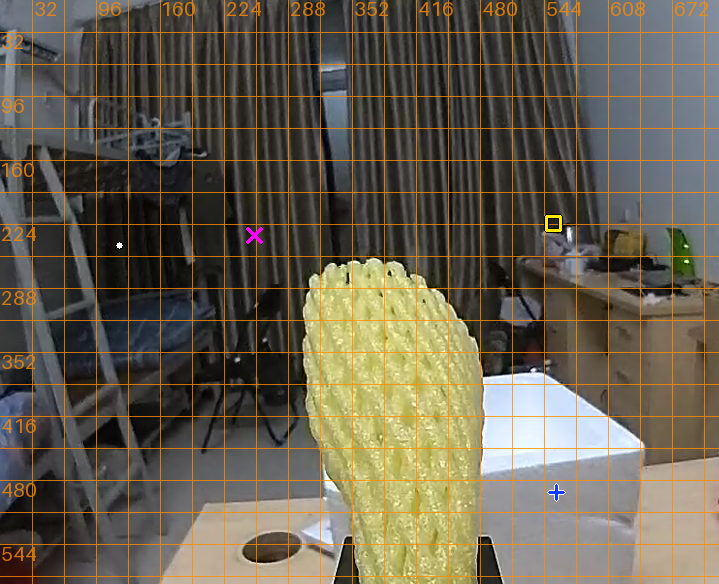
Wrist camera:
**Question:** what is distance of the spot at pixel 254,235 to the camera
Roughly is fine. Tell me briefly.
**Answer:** About 3.7 m.

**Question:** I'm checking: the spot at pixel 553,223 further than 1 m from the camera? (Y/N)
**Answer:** Y

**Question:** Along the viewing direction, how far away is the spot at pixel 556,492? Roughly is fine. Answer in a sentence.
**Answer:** Its depth is about 0.3 m.

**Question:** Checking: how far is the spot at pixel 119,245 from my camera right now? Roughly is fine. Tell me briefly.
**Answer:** Maybe 3.8 m.

